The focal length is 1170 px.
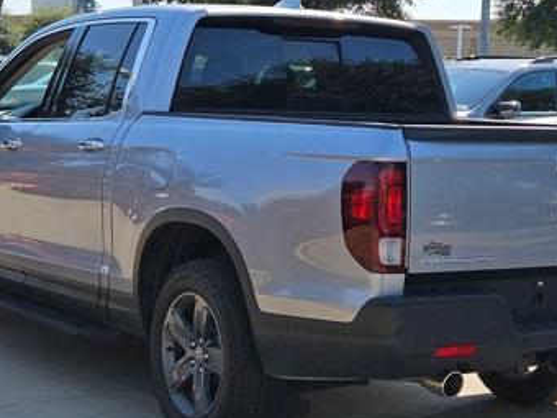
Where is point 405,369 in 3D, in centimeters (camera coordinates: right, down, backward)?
(47, 59, -432)

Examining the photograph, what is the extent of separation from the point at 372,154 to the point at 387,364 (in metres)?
0.77

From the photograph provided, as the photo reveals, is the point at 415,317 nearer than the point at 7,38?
Yes

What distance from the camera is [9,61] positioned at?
272 inches

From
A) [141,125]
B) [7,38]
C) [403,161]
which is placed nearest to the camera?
[403,161]

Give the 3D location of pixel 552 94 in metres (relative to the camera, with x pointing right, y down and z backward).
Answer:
(2.95, -1.23, -12.46)

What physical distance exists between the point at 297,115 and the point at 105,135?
0.95m

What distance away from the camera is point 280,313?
15.0ft

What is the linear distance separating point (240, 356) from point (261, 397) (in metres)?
0.23

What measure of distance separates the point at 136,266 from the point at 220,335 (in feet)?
2.44

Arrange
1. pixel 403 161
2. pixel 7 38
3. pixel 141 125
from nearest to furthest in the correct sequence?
pixel 403 161, pixel 141 125, pixel 7 38

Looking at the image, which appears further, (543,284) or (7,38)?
(7,38)

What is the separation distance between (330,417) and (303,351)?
53.9 inches

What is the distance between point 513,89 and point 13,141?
690 cm

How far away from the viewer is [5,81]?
274 inches

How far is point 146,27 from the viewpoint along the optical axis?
19.1 ft

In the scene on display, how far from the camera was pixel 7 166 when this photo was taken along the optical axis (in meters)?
6.50

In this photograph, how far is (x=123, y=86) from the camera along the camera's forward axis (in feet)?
19.2

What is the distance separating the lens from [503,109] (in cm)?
1096

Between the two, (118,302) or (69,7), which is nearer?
(118,302)

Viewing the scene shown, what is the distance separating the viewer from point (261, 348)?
4.68 m

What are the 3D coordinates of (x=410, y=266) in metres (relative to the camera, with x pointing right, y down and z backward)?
(0.49, 0.21, -4.30)

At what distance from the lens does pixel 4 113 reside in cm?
691
